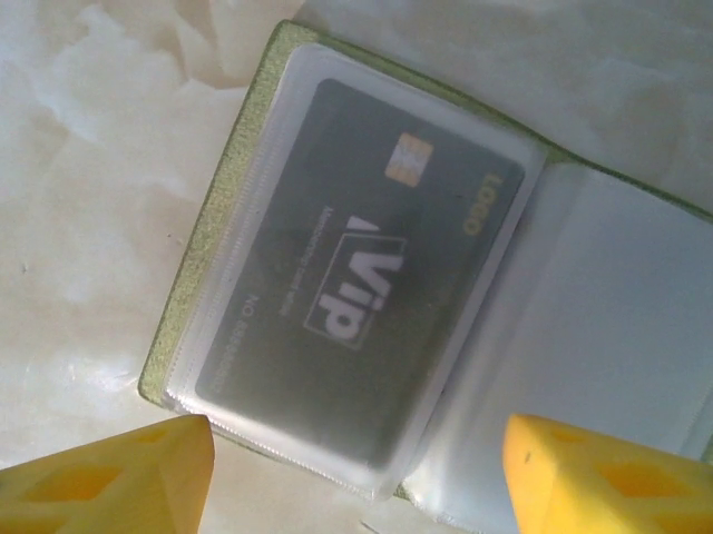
Counting only the direction the gripper points, the dark VIP card @ [387, 210] is ahead of the jaw tips by 3.3 cm.
Seen from the hand camera, aiming at the dark VIP card @ [387, 210] calls for a shift up.
The side-to-side move that centers the gripper on the dark VIP card @ [387, 210] is 0.7 cm right.
